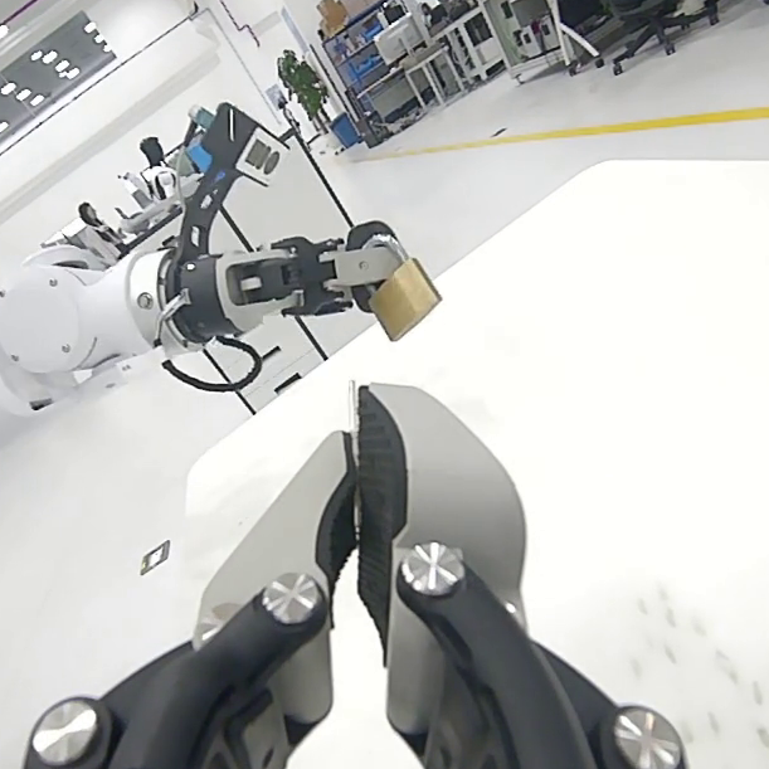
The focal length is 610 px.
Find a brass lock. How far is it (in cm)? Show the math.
Position in the image: (404, 297)
Edge pixels: (378, 320), (429, 277)
Span in the image = √((429 - 378)² + (320 - 277)²) = 67 px
True span ≈ 4.1 cm
Distance from the camera = focal length · true span / span in the image = 610 · 4.1 / 67 = 37.3 cm
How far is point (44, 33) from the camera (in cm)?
528.0
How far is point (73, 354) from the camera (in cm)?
43.2
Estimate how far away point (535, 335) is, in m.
0.472
